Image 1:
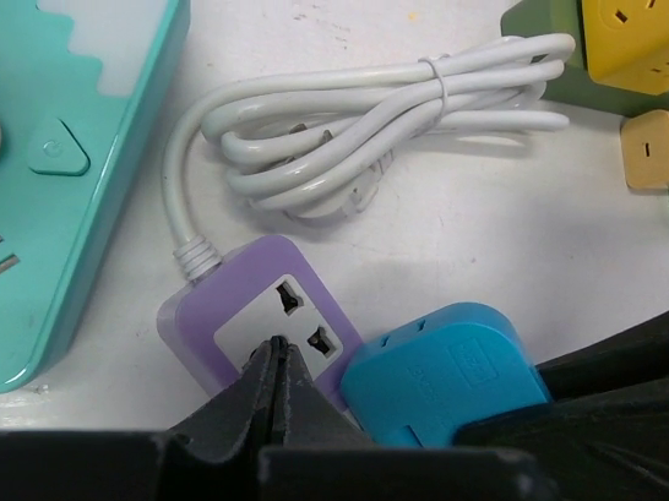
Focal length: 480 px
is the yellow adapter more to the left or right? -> right
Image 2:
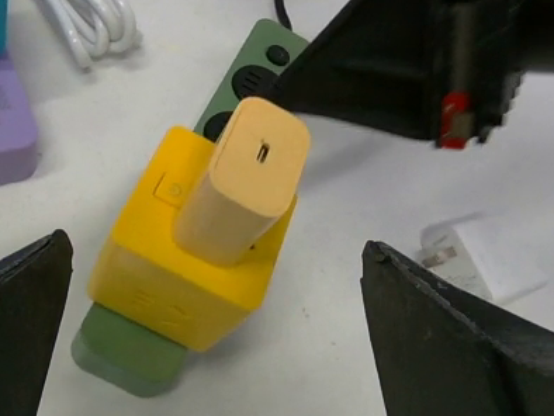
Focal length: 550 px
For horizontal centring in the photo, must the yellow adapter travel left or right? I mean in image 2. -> right
